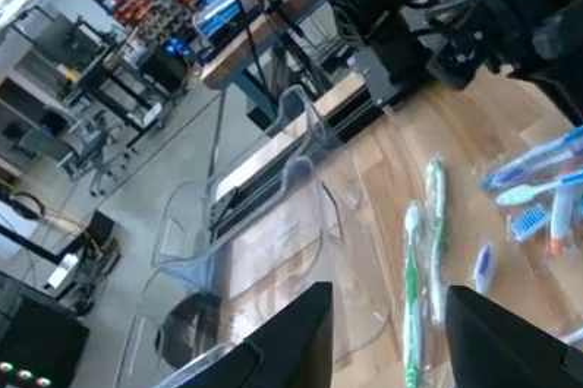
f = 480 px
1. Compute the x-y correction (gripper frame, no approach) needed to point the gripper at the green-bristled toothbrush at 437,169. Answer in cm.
Move 7.5 centimeters to the right and 4.8 centimeters down.
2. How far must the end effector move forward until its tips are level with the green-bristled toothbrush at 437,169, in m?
About 0.369 meters, forward only.
